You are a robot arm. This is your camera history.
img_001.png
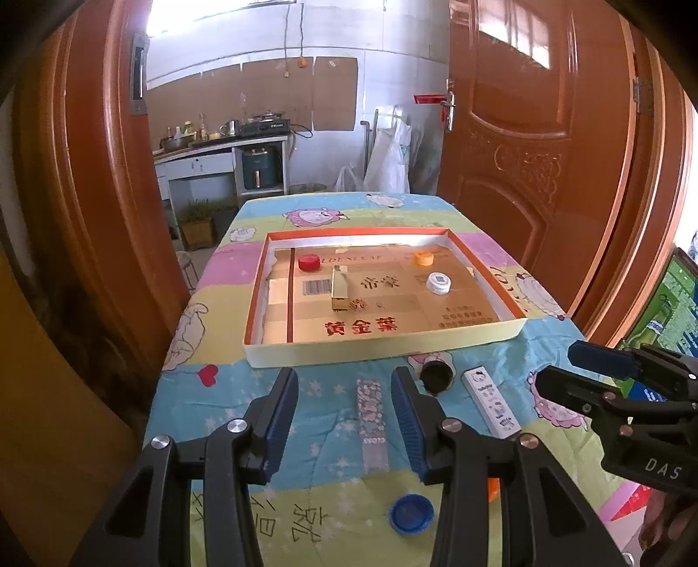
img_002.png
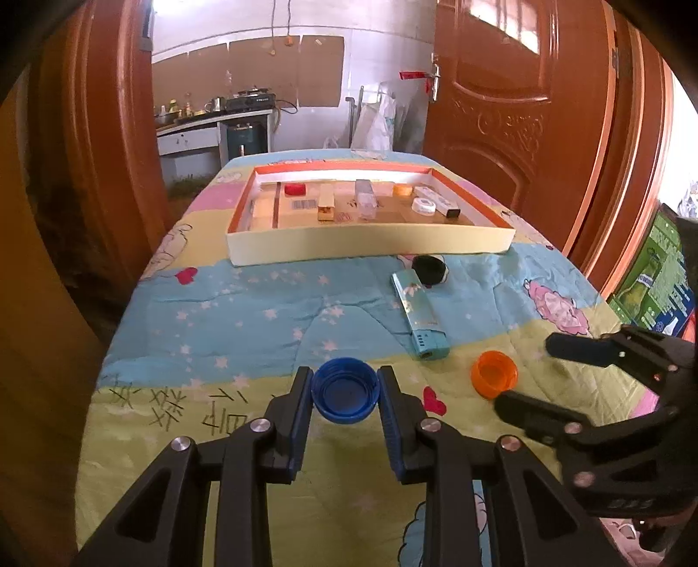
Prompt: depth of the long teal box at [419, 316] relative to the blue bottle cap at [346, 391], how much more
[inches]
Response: 2.7 in

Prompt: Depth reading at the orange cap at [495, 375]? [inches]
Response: 5.8 in

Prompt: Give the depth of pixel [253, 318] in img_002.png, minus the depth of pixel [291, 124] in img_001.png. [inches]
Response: -59.6 in

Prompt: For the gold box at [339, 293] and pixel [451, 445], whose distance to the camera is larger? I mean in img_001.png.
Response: the gold box at [339, 293]

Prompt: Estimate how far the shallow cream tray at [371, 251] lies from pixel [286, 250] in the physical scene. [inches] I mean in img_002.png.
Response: 3.0 in

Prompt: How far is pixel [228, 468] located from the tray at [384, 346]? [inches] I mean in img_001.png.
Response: 7.7 in

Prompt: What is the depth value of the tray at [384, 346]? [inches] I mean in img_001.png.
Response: 9.4 in

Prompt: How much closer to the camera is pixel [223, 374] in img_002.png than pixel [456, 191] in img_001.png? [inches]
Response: 32.6 in

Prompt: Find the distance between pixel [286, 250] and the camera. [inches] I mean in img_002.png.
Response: 8.7 in

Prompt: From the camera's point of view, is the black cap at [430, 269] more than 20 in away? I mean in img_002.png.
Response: no

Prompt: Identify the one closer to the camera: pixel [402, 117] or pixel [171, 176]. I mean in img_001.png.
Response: pixel [171, 176]

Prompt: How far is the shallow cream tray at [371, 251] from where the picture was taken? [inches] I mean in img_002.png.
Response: 9.4 in

